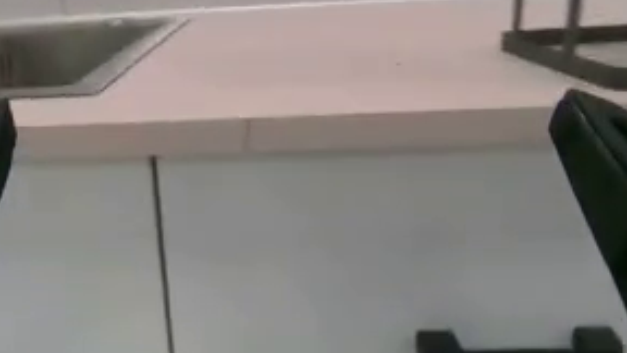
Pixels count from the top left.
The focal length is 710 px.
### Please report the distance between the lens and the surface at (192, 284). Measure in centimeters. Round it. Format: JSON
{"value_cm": 37}

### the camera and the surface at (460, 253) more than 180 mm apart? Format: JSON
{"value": true}

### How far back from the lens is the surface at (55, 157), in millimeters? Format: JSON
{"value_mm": 348}

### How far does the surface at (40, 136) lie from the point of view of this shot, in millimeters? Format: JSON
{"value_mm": 343}

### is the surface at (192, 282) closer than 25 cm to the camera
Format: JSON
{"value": false}

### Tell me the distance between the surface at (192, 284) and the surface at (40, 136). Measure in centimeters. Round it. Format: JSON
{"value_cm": 11}

